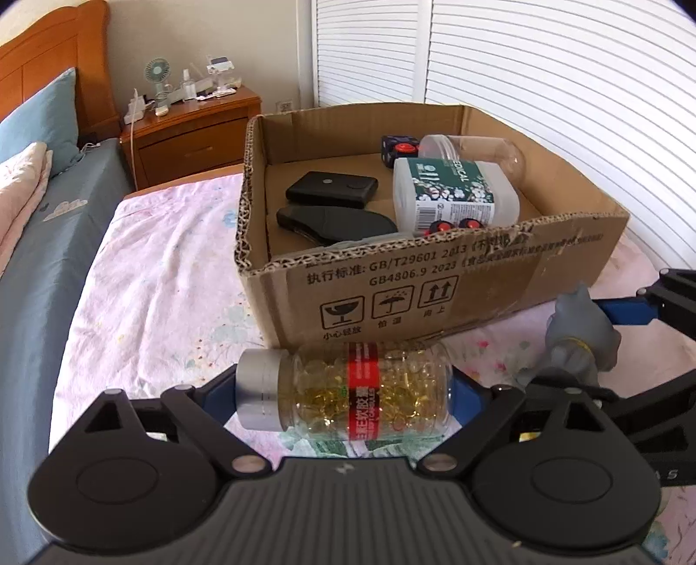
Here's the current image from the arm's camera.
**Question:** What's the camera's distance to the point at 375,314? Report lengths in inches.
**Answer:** 6.1 inches

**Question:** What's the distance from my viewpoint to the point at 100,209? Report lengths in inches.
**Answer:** 23.0 inches

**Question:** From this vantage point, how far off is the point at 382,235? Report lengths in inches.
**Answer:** 7.7 inches

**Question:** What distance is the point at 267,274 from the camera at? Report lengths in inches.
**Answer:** 4.7 inches

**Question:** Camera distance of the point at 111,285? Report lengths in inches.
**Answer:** 8.8 inches

